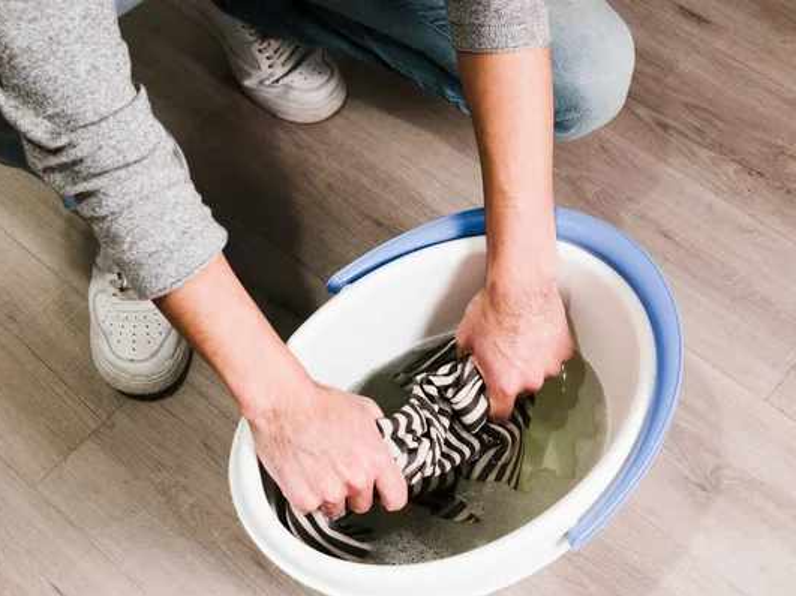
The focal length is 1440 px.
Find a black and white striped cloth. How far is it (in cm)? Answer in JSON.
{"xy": [432, 448], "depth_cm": 119.3}
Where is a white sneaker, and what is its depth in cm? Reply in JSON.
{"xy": [131, 336], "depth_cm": 141.0}
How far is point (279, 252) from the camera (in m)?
1.490
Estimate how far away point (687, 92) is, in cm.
154.5
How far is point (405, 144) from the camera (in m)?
1.538
